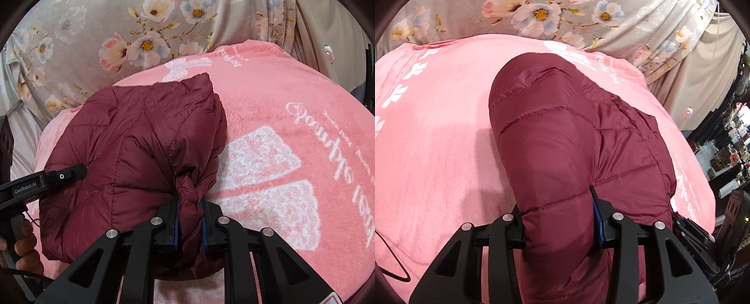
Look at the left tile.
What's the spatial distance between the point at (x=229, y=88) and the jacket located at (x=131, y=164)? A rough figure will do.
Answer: Close to 32 cm.
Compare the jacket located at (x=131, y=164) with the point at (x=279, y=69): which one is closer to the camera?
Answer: The jacket located at (x=131, y=164) is closest.
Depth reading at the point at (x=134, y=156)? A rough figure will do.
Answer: Roughly 10 cm.
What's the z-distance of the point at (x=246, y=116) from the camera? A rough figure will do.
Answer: Approximately 23 cm.
